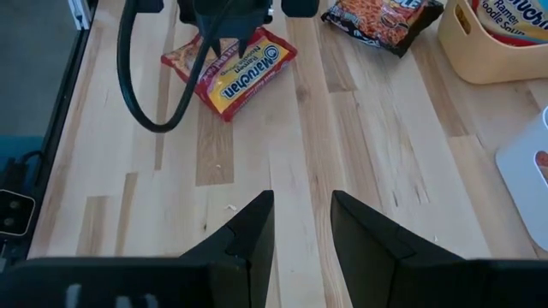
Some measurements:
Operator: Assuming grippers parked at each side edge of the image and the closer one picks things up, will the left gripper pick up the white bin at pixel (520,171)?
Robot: No
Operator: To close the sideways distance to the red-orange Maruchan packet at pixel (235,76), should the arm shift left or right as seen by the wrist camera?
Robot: Left
